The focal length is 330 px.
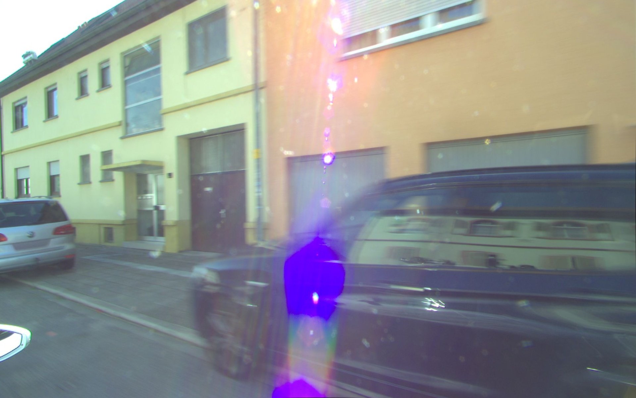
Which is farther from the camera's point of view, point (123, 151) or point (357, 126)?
point (123, 151)

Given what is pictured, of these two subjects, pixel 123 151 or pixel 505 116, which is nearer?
pixel 505 116

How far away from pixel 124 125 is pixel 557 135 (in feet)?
38.1

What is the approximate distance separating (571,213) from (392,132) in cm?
460

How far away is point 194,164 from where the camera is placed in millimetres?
9965

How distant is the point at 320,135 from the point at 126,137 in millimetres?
7295

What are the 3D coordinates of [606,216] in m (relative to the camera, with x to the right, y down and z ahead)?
(1.38, 0.05, 1.55)

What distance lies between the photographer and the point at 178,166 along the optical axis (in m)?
9.32

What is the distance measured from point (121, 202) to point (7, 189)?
33.8 ft

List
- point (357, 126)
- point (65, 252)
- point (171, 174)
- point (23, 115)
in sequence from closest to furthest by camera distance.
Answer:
point (357, 126) < point (65, 252) < point (171, 174) < point (23, 115)

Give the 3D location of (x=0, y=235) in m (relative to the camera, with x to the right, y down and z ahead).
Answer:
(-5.98, 0.54, 6.12)

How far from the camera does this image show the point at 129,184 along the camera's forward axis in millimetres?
10807

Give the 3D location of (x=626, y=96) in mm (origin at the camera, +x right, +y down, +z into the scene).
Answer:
(4163, -1405, 4394)

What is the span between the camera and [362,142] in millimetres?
6319

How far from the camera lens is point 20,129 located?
15392 mm

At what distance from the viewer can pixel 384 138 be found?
6112mm

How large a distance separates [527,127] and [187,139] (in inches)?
331

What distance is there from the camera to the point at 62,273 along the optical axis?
22.8 feet

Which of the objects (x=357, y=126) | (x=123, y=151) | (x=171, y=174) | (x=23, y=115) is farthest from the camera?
(x=23, y=115)

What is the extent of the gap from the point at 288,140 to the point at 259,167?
873mm

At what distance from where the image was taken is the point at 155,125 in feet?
37.9

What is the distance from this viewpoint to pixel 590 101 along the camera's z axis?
4.59 meters
